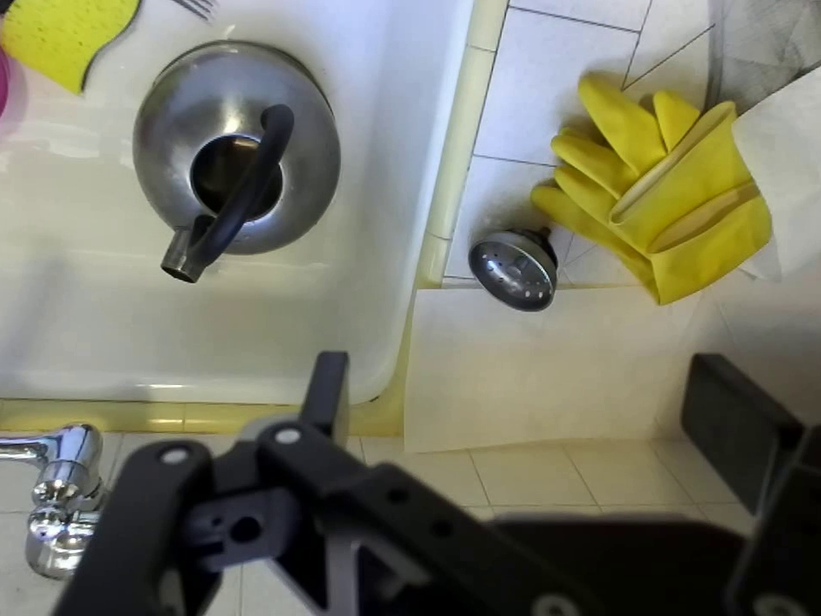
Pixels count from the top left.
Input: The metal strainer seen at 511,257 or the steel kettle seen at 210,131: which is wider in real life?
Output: the steel kettle
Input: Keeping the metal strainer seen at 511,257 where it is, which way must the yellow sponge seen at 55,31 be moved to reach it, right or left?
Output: right
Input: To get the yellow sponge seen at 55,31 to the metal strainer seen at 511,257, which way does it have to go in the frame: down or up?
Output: down
